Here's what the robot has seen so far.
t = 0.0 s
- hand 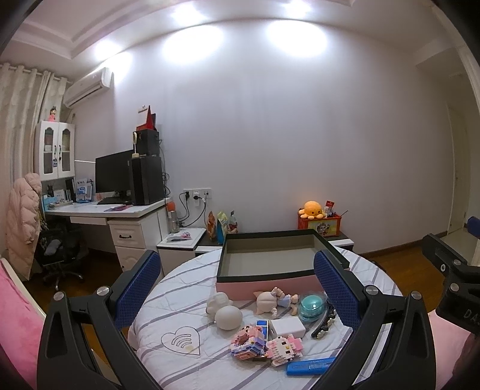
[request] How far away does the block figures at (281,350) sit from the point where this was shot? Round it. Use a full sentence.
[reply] Looking through the camera, the block figures at (281,350) are about 7 in away.
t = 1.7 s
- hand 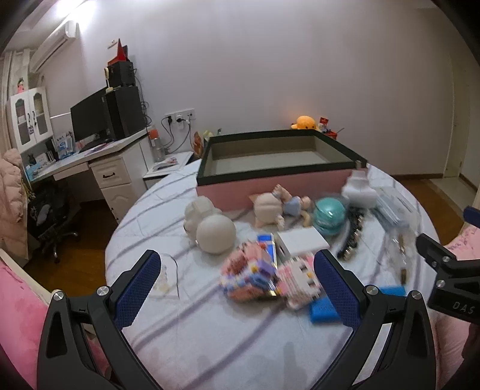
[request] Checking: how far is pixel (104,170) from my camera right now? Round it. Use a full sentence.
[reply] Seen from the camera, pixel (104,170) lies at a depth of 38 in.
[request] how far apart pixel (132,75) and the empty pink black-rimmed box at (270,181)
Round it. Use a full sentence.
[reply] The estimated distance from the empty pink black-rimmed box at (270,181) to pixel (132,75) is 57 in.
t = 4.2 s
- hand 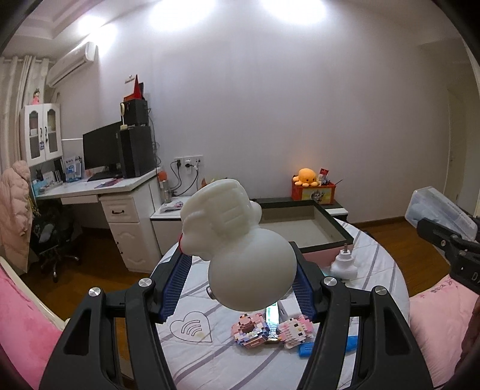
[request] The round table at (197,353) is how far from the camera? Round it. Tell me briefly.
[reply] The round table at (197,353) sits 7 in from the camera.
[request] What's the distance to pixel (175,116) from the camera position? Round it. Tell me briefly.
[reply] Pixel (175,116) has a depth from the camera of 54 in.
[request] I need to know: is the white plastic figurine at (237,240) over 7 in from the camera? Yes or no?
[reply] no
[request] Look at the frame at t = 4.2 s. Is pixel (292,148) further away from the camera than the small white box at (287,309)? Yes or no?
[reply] yes
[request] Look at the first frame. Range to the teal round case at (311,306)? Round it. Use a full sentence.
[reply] Measured from the camera, the teal round case at (311,306) is 10 in away.
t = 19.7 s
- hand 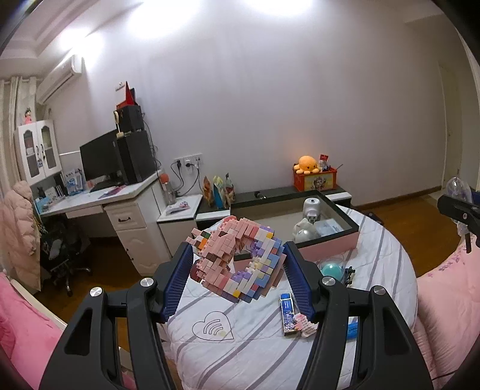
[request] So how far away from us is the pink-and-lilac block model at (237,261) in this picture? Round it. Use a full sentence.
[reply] Seen from the camera, the pink-and-lilac block model at (237,261) lies at a depth of 13 in.
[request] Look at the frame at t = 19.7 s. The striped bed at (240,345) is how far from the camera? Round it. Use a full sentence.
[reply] In camera coordinates, the striped bed at (240,345) has a depth of 8 in.
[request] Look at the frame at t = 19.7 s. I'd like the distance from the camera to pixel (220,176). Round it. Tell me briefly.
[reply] Pixel (220,176) has a depth from the camera of 61 in.
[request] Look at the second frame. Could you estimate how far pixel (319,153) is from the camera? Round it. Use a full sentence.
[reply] Seen from the camera, pixel (319,153) lies at a depth of 17 in.
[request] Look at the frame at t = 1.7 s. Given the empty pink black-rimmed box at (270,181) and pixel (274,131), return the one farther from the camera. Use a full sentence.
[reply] Checking the empty pink black-rimmed box at (270,181) against pixel (274,131), the farther from the camera turns out to be pixel (274,131).
